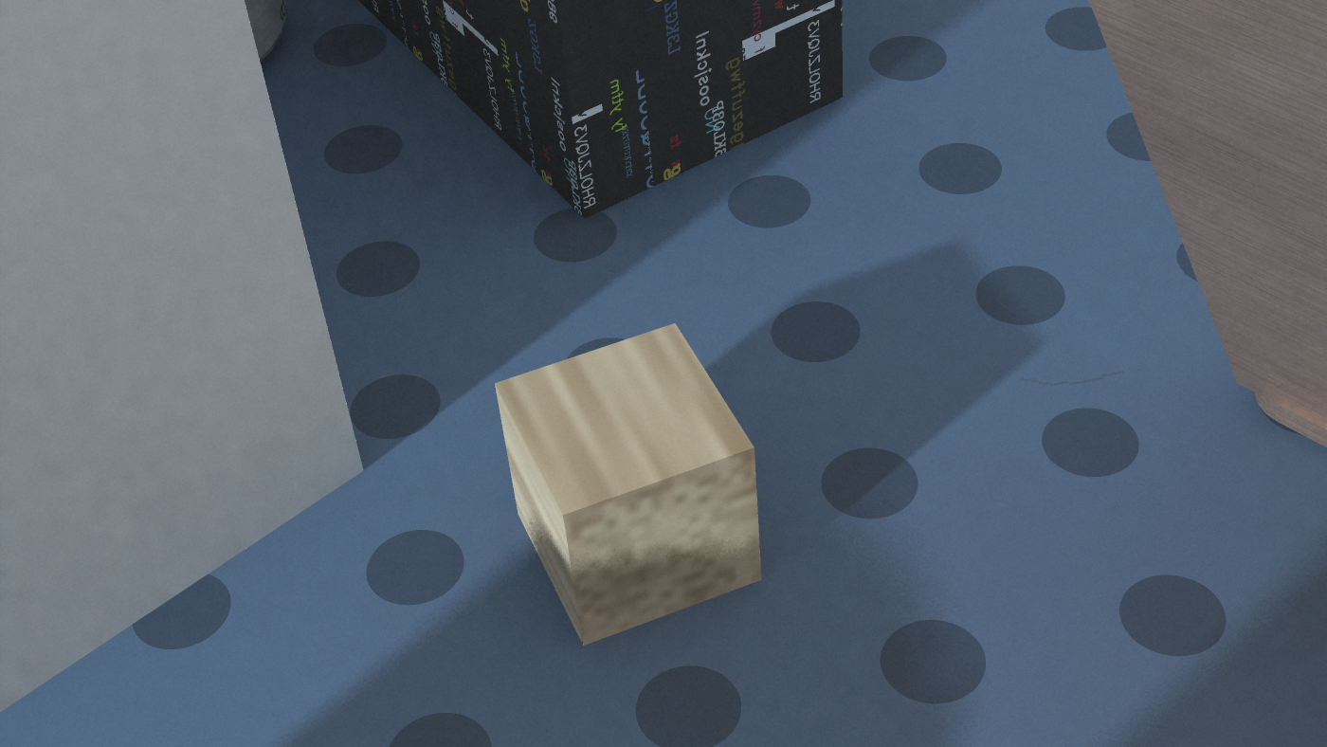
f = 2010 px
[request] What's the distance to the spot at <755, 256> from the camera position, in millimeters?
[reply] 400 mm.
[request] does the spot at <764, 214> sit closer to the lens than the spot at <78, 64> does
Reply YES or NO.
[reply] NO.
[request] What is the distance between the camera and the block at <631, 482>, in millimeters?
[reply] 314 mm.
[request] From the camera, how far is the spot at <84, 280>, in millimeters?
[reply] 299 mm.
